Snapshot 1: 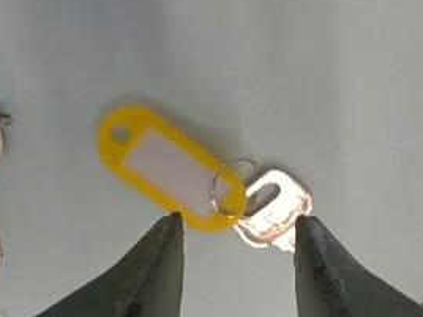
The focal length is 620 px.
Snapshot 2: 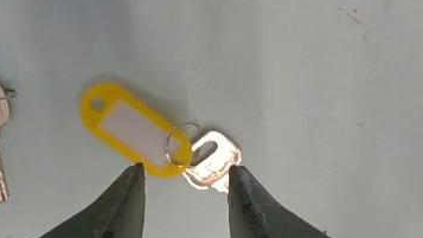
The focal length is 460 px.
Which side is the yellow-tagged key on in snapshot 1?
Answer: left
